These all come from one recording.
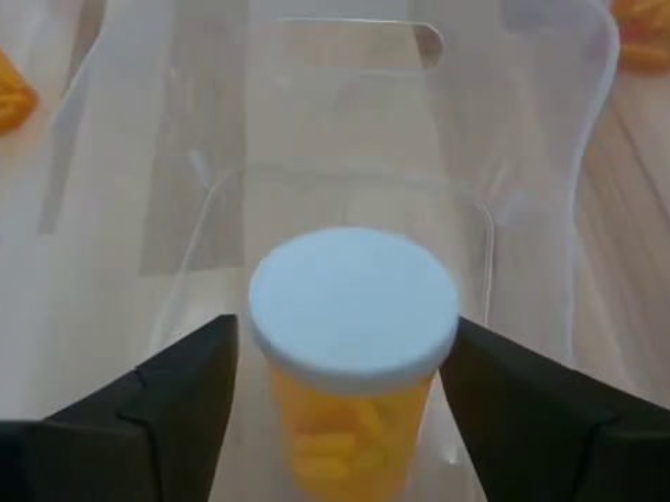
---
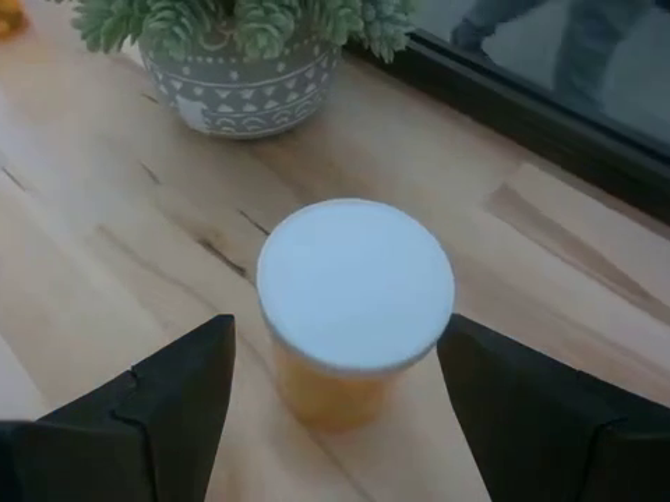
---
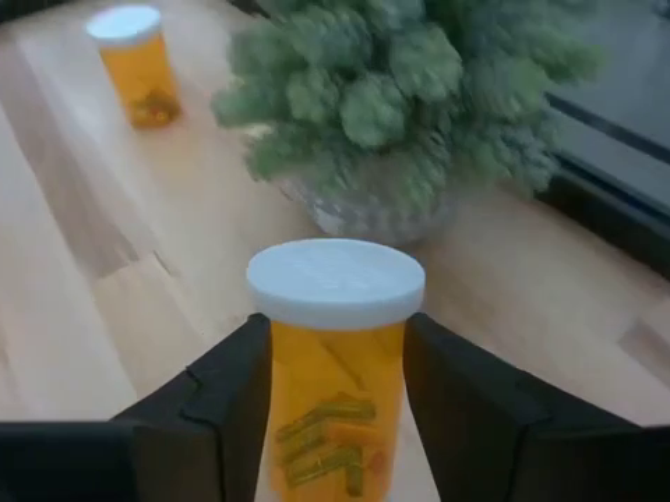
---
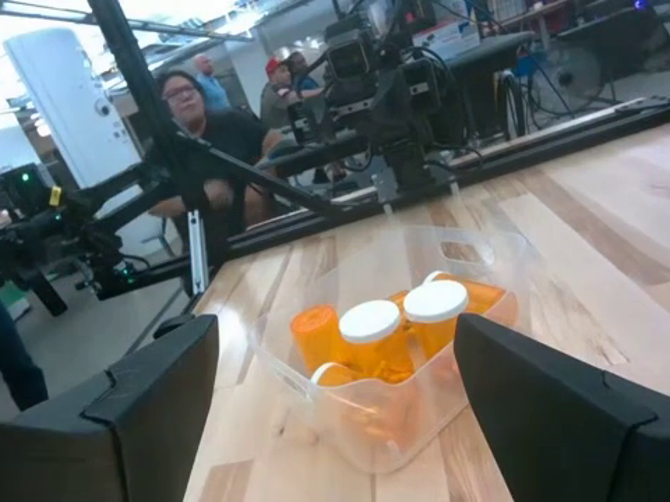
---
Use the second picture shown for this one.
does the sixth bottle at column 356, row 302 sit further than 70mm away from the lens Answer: Yes.
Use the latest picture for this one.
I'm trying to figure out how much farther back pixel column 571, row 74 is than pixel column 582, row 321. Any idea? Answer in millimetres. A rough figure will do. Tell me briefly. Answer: Depth difference is 3247mm.
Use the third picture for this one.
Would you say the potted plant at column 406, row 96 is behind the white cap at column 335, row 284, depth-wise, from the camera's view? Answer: Yes.
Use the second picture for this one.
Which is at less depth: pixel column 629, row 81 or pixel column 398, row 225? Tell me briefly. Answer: Pixel column 398, row 225 is closer to the camera.
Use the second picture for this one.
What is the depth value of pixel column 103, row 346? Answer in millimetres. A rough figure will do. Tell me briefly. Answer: About 155mm.
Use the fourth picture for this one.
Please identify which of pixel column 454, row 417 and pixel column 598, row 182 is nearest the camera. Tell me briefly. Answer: Pixel column 454, row 417 is closest.
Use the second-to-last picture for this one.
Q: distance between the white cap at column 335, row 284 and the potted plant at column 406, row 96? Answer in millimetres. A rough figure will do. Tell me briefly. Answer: Somewhere around 73mm.
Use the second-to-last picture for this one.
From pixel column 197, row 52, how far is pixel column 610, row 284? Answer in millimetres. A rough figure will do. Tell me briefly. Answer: They're about 341mm apart.
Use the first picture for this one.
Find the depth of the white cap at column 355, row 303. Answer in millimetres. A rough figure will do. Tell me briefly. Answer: Its depth is about 93mm.
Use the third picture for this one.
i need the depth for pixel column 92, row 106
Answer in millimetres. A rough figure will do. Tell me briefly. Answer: 326mm or so.
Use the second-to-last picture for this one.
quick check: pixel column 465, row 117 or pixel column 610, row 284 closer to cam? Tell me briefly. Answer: It looks like pixel column 465, row 117 is nearer.
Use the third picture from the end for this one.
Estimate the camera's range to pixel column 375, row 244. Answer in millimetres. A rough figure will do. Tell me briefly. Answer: Depth: 103mm.
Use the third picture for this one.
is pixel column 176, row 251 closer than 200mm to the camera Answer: No.
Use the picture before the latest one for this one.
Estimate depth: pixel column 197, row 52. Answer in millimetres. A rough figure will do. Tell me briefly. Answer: Roughly 374mm from the viewpoint.
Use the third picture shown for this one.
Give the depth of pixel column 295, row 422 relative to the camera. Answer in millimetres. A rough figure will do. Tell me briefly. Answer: Estimated at 105mm.
